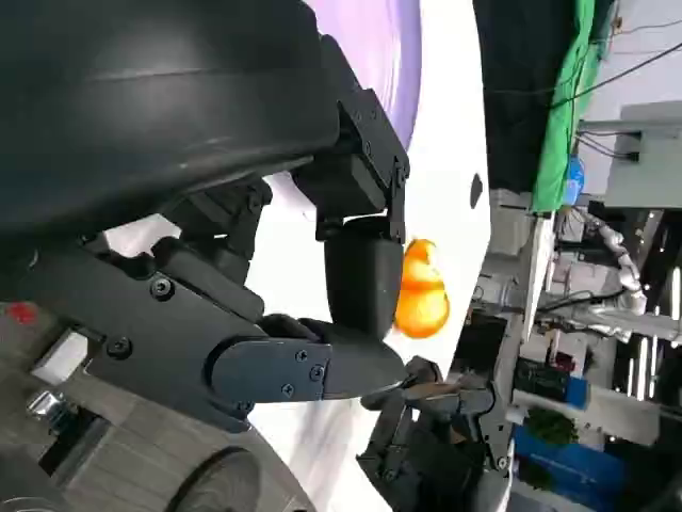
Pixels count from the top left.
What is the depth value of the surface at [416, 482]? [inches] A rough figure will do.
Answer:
9 in
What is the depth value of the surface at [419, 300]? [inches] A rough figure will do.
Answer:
16 in
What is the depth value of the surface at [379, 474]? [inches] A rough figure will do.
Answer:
8 in
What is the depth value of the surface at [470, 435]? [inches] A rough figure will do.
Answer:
9 in
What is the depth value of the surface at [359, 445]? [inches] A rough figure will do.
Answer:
17 in
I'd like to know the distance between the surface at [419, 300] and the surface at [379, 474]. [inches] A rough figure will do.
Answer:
8 in
